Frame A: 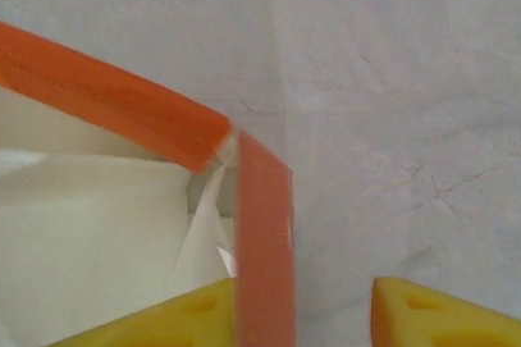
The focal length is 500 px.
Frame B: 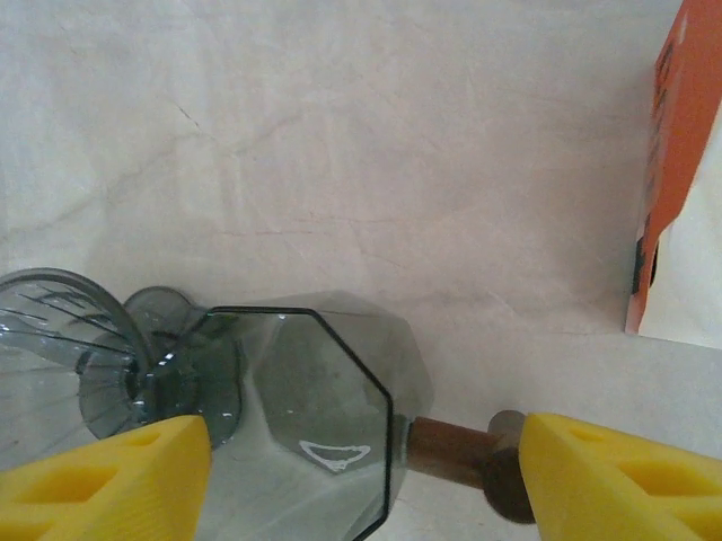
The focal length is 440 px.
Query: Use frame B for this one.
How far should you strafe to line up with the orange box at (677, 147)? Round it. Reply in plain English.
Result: For the orange box at (677, 147): 9 cm to the right.
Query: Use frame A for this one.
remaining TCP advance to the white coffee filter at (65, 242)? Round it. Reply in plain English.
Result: 8 cm ahead.
